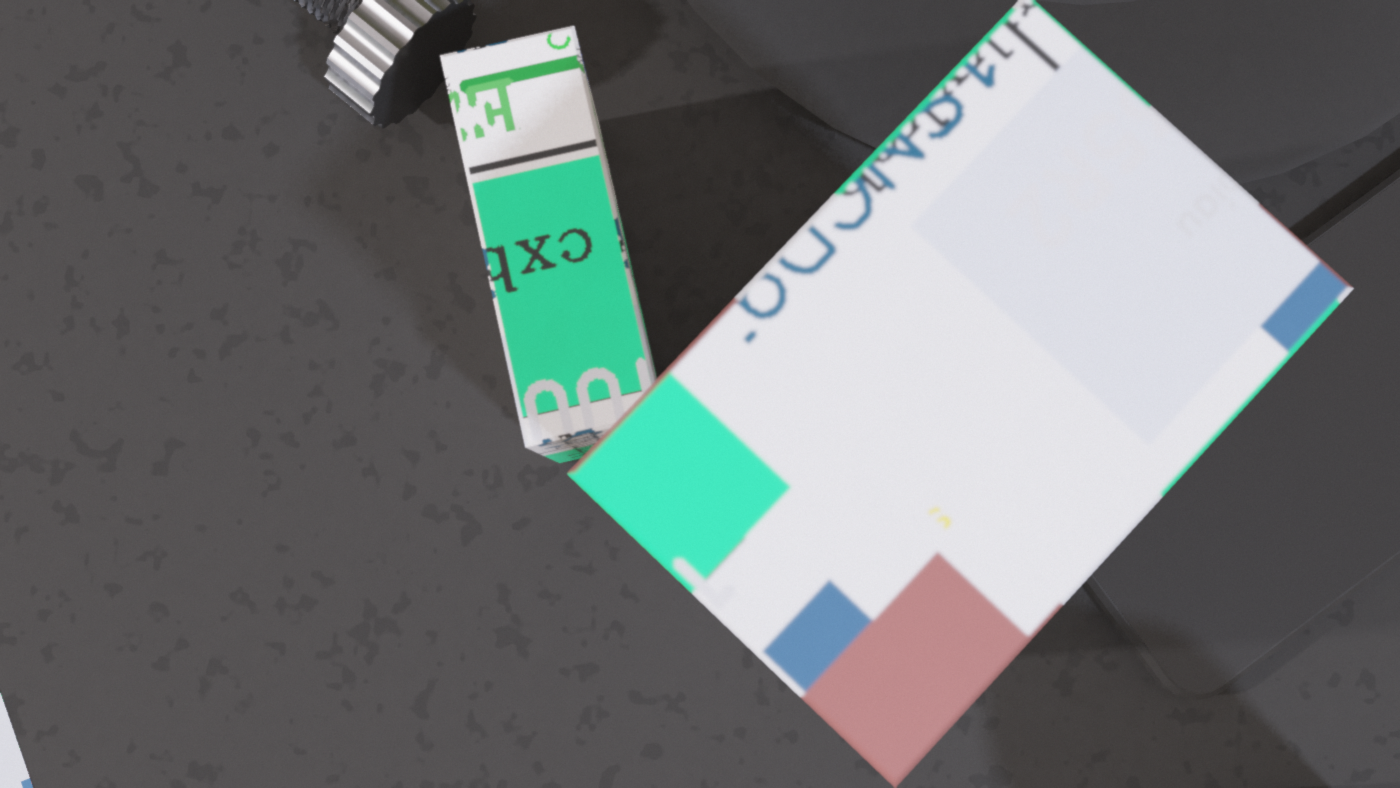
[request] how far away is pixel x=825, y=787 from the box at x=550, y=238
Use cm.
[reply] 15 centimeters.
[request] Pick the nearer of the box at x=550, y=238 and pixel x=950, y=147.
[reply] Pixel x=950, y=147.
[request] I'm trying to tell which is farther from the camera, pixel x=140, y=602 or pixel x=969, y=634.
[reply] Pixel x=140, y=602.
[request] Distance of pixel x=1186, y=530 from the lens? Use cm.
[reply] 35 centimeters.
